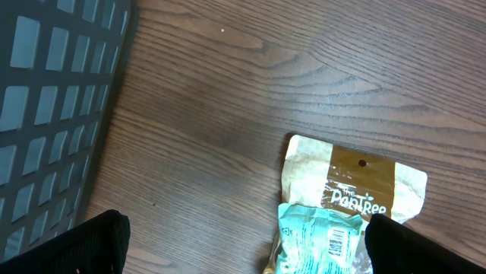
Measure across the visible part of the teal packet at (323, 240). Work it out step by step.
True size ≈ 7.3 cm
Edge pixels: (280, 238), (357, 242)
Apparent size = √((357 − 280)² + (242 − 238)²) = 77 px
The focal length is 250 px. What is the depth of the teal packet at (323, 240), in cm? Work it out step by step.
Depth = focal length × true size ÷ apparent size = 250 × 7.3 ÷ 77 = 23.7 cm
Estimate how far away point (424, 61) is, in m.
0.25
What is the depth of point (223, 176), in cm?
28.3
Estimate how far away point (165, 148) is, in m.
0.28
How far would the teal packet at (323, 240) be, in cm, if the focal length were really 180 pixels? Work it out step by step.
Depth = focal length × true size ÷ apparent size = 180 × 7.3 ÷ 77 = 17.1 cm
